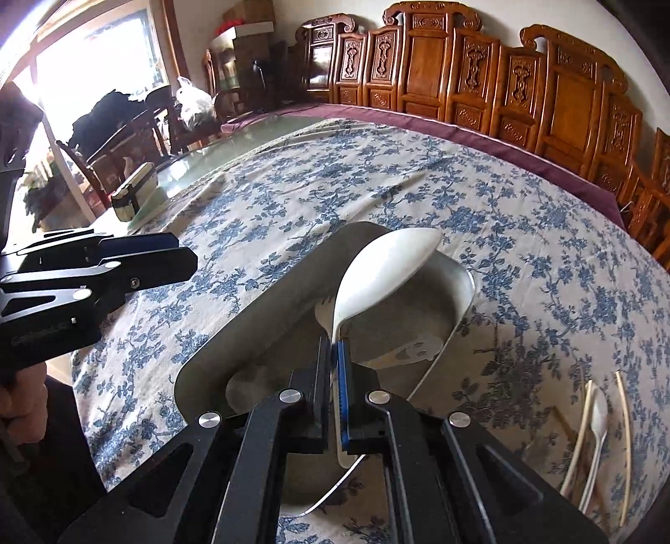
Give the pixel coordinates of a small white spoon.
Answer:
(597, 423)

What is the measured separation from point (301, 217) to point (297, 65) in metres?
1.718

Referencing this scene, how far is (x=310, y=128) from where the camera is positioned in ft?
1.934

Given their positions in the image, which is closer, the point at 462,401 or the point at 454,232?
the point at 462,401

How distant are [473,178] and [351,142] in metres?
0.264

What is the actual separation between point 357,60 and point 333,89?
0.255 metres

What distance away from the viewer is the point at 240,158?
0.511 meters

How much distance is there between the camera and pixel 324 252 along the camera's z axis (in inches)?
8.38

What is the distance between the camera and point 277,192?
375 mm

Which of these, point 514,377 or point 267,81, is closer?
point 514,377

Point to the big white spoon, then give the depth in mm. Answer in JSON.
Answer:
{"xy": [385, 272], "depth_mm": 108}

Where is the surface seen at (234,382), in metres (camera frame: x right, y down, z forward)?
(-0.077, 0.078, 0.179)

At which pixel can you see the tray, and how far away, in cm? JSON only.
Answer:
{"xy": [268, 310], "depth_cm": 19.1}

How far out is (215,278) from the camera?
273mm

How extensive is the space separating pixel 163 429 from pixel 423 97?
4.632ft

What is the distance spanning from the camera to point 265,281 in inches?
10.29

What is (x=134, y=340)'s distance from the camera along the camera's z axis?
0.742 feet

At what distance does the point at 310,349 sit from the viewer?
0.208 metres

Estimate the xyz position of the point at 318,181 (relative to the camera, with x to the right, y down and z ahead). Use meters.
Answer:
(-0.024, -0.158, 0.383)

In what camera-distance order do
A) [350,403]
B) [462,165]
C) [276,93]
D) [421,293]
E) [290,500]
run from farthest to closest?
[276,93] > [462,165] > [421,293] > [290,500] > [350,403]
